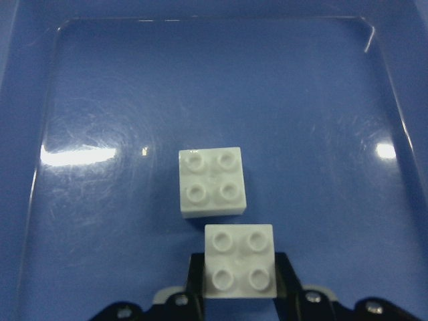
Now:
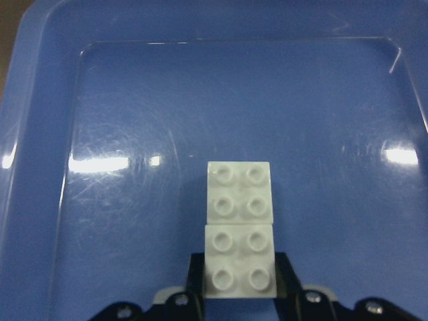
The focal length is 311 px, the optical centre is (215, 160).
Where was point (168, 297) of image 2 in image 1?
on the gripper
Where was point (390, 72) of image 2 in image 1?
[365, 51]
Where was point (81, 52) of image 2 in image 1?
[58, 29]
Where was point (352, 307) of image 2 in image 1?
on the gripper
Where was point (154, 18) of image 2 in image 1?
out of view
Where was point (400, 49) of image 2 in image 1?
[373, 28]
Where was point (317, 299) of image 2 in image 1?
on the gripper
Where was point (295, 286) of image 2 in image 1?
on the gripper
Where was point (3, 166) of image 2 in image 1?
out of view
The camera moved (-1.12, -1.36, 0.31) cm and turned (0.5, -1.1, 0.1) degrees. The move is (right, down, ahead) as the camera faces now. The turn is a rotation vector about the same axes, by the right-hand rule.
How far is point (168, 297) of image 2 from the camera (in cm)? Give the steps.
Match in image 1: it moves with the camera, so can't triangulate
Depth: about 11.3 cm
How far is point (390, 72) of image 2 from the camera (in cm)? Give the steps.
Match in image 1: (365, 51)
Lens distortion: small
Corrected for the turn = (365, 51) rotated by (-0.5, 1.1, -0.1) degrees = (372, 53)
Shift in y = 53 - 72 = -19 px
Pixels from centre = 53 - 160 = -107 px
Depth = (focal length * move down - pixels from centre * move ahead) / shift = (311 * (-1.36) - (-107) * 0.31) / (-19) = (-422.96 - (-33.17)) / (-19) = -389.79 / (-19) = 20.5 cm
